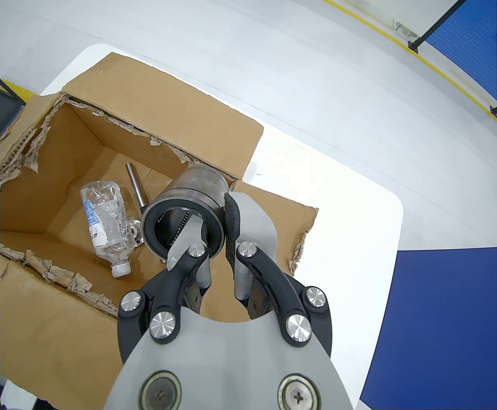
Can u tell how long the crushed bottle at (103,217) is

17.6 cm, roughly.

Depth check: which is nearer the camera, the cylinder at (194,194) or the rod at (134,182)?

The cylinder is closest.

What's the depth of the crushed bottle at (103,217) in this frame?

I'd say 33.4 cm.

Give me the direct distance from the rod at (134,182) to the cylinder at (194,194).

Around 33.4 cm, point to point.

